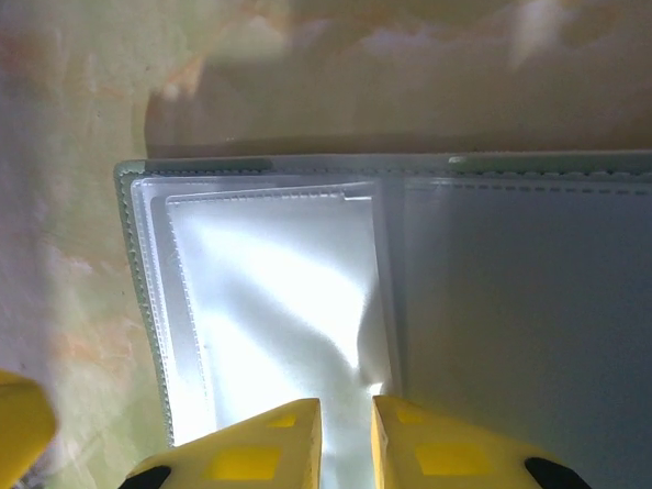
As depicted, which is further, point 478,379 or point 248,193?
point 248,193

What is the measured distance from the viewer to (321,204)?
9.4cm

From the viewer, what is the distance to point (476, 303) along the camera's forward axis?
79 millimetres

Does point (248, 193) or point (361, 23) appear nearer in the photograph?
point (361, 23)

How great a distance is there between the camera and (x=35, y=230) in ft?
0.623

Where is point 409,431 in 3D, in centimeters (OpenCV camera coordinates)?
(1.4, 3.2, 7.2)

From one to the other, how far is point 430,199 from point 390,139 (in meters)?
0.015

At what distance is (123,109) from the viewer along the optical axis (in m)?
0.132

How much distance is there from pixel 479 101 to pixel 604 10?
2.1 centimetres

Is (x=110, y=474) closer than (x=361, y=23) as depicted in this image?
No

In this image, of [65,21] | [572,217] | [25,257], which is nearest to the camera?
[572,217]

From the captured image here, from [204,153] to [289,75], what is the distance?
0.114ft

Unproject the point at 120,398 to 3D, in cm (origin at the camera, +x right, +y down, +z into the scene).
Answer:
(-8.7, 6.5, 18.2)

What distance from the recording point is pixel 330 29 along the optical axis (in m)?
0.086

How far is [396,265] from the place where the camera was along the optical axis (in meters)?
0.087

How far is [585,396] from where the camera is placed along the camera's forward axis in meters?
0.071

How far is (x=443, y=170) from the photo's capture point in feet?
0.254

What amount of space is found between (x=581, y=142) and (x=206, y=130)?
86 mm

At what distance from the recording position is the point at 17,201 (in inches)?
7.64

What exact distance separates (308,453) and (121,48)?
121mm

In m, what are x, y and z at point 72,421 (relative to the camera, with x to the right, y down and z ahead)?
(-0.131, 0.092, 0.222)

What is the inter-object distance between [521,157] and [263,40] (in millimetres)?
61

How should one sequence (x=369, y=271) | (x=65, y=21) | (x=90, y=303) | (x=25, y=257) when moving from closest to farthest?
(x=369, y=271) → (x=65, y=21) → (x=90, y=303) → (x=25, y=257)
